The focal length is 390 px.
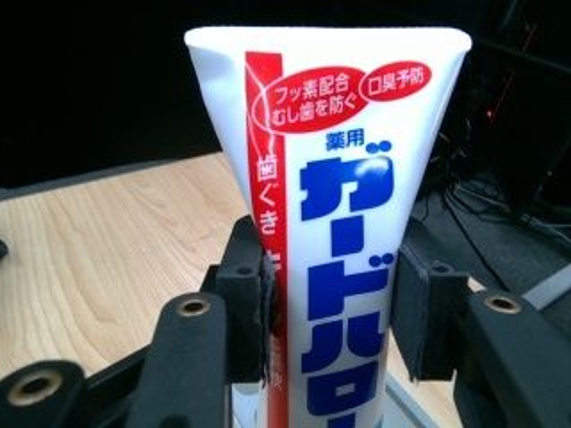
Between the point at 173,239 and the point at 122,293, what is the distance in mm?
83

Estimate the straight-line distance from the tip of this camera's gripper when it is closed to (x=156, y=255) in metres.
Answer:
0.327

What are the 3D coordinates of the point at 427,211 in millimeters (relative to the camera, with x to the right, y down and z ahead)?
(613, -12, 1662)

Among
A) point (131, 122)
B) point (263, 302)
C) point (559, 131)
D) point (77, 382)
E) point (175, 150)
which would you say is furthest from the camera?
point (559, 131)

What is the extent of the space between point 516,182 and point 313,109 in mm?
1987

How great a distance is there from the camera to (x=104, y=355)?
12.30 inches

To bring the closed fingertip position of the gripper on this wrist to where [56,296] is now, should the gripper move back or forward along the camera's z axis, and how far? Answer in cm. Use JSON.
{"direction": "forward", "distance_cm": 23.9}

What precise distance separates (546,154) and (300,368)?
191.8 centimetres

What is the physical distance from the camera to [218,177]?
1.734 ft

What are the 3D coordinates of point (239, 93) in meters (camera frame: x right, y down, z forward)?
(-0.008, -0.022, 0.070)

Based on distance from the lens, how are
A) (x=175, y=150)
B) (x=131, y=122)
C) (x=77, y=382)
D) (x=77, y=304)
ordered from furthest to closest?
(x=175, y=150)
(x=131, y=122)
(x=77, y=304)
(x=77, y=382)

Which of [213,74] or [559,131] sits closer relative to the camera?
[213,74]

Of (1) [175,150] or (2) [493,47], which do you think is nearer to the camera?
(2) [493,47]

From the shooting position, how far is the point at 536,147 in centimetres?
166.5

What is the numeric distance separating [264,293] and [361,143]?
0.035 meters

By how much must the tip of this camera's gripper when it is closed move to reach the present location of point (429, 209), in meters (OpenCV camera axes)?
(0.624, -0.026, 1.589)

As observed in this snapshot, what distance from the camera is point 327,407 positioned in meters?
0.095

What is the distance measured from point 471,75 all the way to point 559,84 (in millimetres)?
809

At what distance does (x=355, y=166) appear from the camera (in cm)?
7.5

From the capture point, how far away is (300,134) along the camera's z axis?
0.072 metres

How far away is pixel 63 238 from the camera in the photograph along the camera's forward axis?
408mm

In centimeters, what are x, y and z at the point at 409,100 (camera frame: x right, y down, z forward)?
(2.3, -2.1, 7.1)

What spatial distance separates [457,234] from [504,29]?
35.11 inches

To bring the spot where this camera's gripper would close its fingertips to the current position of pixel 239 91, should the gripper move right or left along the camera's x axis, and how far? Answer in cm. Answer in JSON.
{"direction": "left", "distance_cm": 1.9}

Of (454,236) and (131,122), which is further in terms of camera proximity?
(454,236)

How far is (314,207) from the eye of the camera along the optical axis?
0.255 feet

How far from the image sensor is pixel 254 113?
0.231 ft
